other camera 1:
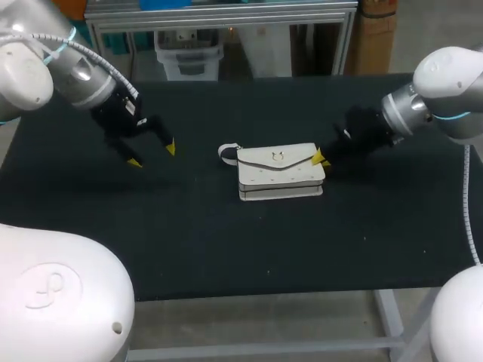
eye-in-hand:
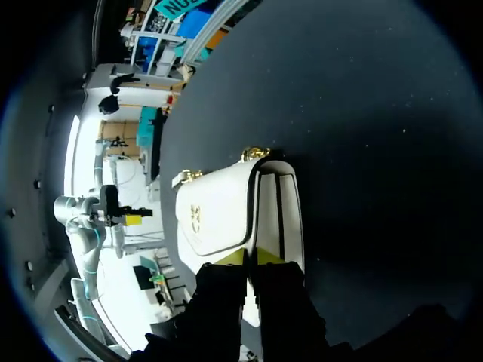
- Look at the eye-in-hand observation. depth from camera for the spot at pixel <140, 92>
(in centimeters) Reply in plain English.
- It's 227cm away.
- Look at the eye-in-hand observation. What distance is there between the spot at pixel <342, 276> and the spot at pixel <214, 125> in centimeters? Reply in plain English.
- 27cm or so.
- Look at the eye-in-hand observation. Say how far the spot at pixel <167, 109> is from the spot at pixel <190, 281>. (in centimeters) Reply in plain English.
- Roughly 328cm.
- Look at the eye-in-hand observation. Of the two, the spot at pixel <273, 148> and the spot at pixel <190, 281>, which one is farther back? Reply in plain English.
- The farther one is the spot at pixel <190, 281>.
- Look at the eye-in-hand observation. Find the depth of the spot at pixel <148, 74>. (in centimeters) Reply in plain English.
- It's roughly 219cm from the lens.
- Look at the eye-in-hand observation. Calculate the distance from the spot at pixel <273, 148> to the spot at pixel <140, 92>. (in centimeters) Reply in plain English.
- Roughly 366cm in a straight line.
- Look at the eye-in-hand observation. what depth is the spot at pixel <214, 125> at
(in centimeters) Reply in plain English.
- I'd estimate 25cm.
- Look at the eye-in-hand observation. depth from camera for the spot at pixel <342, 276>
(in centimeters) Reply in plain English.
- 10cm or so.
